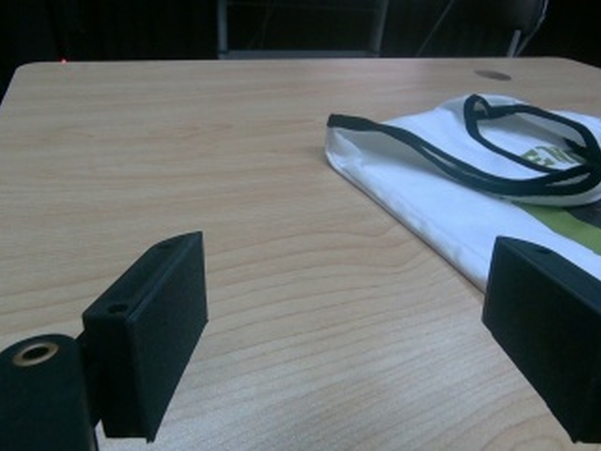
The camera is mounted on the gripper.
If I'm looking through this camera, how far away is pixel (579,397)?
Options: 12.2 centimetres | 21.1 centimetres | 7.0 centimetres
7.0 centimetres
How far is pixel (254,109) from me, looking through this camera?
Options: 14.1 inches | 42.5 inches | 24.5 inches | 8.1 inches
14.1 inches
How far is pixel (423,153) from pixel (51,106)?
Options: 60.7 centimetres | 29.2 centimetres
29.2 centimetres
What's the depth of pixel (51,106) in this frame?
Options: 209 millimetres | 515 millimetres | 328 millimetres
328 millimetres
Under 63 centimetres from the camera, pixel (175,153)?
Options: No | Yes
Yes
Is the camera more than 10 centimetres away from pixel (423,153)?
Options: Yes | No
Yes
